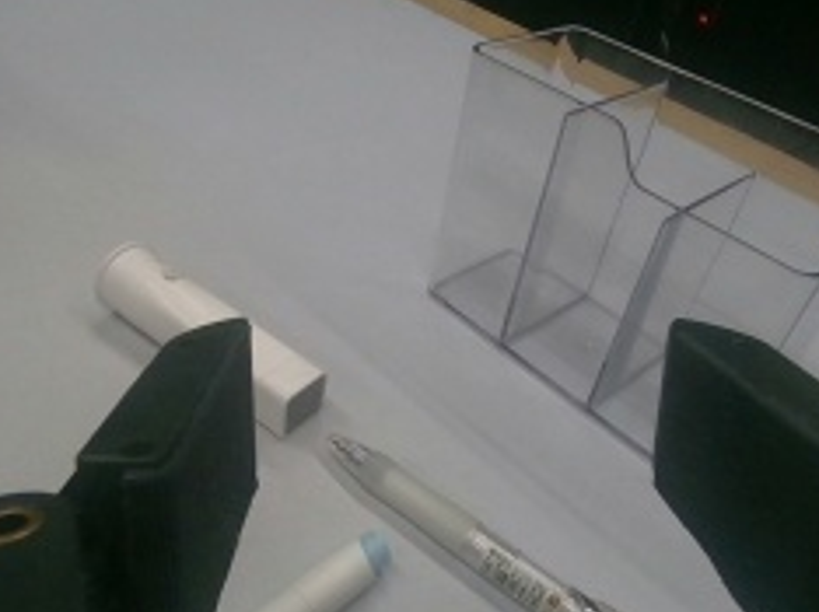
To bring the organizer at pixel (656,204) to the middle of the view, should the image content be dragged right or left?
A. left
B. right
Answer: A
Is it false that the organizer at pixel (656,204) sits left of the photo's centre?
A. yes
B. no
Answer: A
